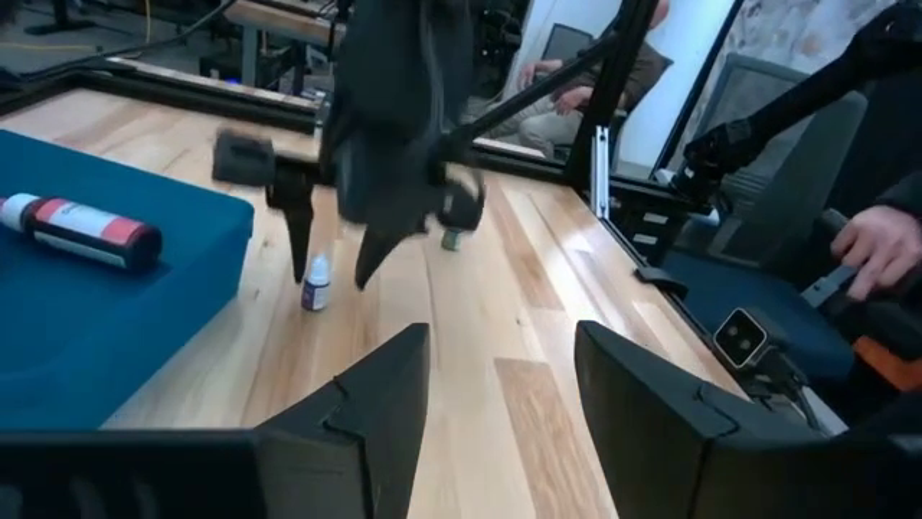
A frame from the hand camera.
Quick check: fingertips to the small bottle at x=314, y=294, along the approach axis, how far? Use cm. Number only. 21.9
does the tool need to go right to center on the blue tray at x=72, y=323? No.
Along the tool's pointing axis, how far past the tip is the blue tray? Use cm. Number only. 15.7
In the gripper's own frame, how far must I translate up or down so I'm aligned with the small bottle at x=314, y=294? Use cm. 8.4 down
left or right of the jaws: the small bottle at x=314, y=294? left
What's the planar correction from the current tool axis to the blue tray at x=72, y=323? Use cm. 25.2 left; 7.6 down
